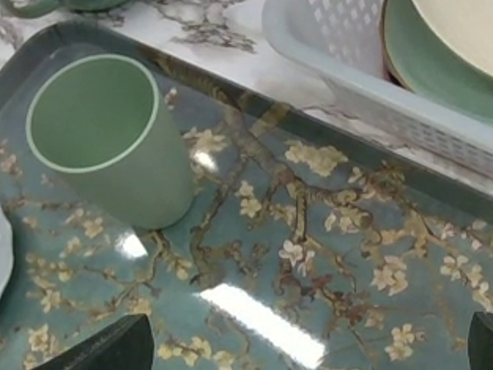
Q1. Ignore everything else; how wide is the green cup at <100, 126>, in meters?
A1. About 0.070 m.

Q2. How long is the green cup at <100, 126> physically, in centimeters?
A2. It's about 11.5 cm long.

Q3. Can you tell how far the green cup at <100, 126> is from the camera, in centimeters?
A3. Looks like 39.3 cm.

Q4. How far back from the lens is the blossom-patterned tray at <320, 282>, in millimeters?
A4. Roughly 404 mm from the viewpoint.

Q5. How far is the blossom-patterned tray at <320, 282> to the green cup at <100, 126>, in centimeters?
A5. Best guess: 17.3 cm.

